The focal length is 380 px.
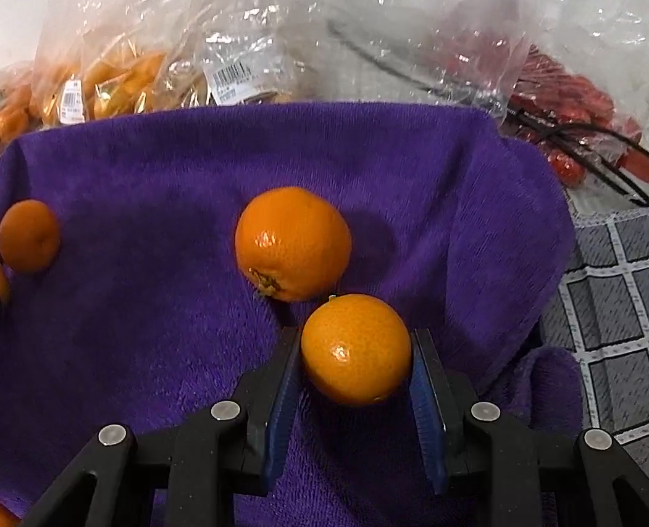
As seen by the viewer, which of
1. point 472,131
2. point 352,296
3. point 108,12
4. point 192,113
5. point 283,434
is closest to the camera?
point 283,434

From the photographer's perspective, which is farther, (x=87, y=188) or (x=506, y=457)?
(x=87, y=188)

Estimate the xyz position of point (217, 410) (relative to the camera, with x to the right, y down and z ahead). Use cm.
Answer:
(-2.4, 3.3, 7.9)

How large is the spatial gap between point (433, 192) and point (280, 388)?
114mm

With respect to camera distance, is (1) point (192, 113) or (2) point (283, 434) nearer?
(2) point (283, 434)

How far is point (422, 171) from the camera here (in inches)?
6.56

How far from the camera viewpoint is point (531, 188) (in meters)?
0.138

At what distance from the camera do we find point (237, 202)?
18.3 centimetres

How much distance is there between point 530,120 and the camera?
17.8 cm

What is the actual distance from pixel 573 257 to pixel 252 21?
0.210 m

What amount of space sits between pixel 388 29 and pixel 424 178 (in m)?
0.083

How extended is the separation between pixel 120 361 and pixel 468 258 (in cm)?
15.1

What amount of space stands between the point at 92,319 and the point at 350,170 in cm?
14.5

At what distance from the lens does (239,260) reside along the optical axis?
0.458 ft

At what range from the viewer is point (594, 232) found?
15.4 centimetres

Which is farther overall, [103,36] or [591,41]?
[103,36]

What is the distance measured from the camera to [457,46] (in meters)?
0.163

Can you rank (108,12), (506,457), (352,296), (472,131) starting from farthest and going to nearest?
(108,12) > (472,131) > (352,296) > (506,457)

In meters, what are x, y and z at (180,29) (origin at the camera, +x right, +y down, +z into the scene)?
(-0.111, -0.171, 0.229)

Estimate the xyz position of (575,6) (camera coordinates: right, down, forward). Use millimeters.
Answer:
(182, -189, 186)

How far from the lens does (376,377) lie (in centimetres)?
10.0

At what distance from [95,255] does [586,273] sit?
24.4 cm

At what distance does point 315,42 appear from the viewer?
0.618ft
